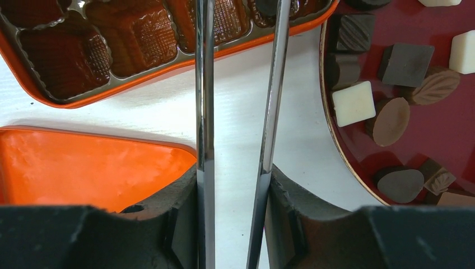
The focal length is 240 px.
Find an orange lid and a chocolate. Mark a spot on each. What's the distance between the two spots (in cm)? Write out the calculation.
Orange lid: pixel (65, 167), depth ≈ 21.4 cm
Chocolate: pixel (406, 57), depth ≈ 16.0 cm
Offset across the image ≈ 27.8 cm
Depth offset = 21.4 - 16.0 = 5.4 cm
Total distance = √(offset across the image² + depth offset²) = √(27.8² + 5.4²) = 28.3 cm
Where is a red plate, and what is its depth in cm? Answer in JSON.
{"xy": [437, 137], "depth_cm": 19.3}
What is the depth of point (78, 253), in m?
0.03
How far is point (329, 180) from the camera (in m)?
0.21
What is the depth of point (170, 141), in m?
0.21
